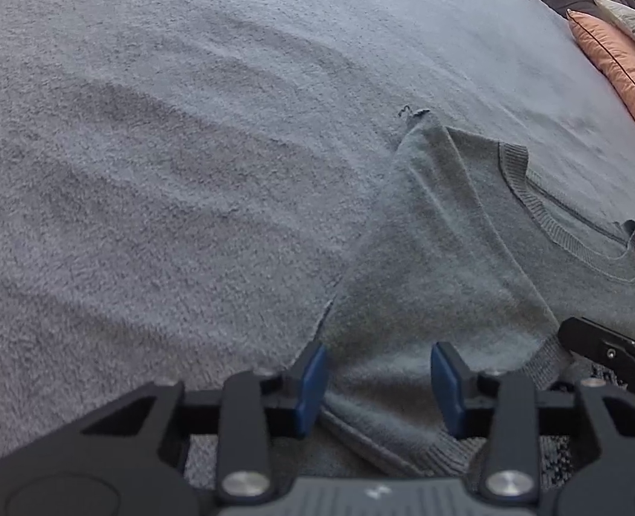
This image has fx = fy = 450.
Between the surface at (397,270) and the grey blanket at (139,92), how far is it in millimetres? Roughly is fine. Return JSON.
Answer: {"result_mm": 163}
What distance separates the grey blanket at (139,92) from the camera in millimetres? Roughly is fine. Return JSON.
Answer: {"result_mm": 218}
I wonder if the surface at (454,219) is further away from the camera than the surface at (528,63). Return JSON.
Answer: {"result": false}
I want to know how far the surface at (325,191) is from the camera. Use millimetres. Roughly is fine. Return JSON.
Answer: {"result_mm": 234}
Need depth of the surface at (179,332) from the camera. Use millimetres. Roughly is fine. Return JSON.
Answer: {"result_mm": 161}
